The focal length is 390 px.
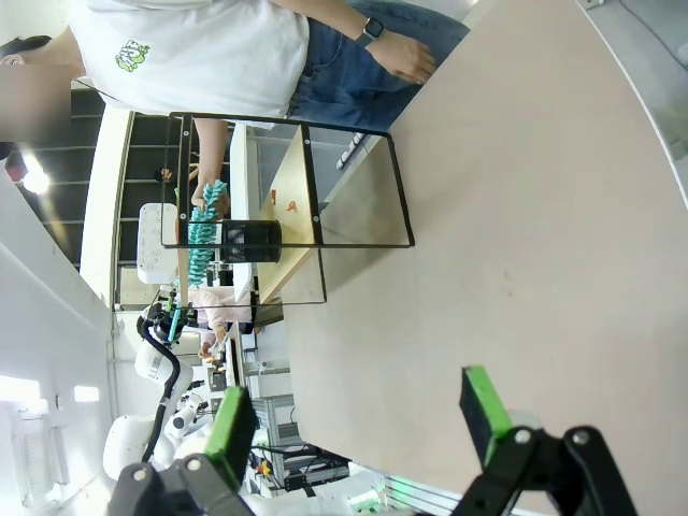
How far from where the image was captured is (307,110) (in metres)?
0.824

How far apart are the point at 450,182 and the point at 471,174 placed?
0.135ft

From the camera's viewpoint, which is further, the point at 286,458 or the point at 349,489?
the point at 286,458

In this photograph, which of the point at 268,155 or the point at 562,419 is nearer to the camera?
the point at 562,419

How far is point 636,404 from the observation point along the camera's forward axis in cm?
25.2

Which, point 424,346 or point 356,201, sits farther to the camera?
point 356,201

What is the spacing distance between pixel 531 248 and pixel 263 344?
14.393ft

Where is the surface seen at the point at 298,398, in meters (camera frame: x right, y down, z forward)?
(-0.148, 0.422, 1.178)

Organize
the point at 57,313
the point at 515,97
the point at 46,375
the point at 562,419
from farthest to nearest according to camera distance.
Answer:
the point at 57,313, the point at 46,375, the point at 515,97, the point at 562,419

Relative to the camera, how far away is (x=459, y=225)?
483mm

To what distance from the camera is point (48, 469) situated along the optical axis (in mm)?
2202

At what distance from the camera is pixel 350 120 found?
86.4cm

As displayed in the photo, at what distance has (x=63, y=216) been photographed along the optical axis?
489.6 centimetres

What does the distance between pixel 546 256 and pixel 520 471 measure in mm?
326

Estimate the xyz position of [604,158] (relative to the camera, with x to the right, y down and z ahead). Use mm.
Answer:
(235, -97, 285)

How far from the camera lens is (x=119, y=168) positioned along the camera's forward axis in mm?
5577

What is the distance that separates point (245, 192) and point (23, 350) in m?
2.319

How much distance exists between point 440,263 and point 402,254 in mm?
100

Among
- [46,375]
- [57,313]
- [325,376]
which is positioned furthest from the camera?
[57,313]

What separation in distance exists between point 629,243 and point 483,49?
303 mm

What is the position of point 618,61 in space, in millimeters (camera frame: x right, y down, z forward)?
(250, -187, 252)

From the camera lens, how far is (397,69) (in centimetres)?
64.0

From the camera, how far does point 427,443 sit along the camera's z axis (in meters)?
0.546
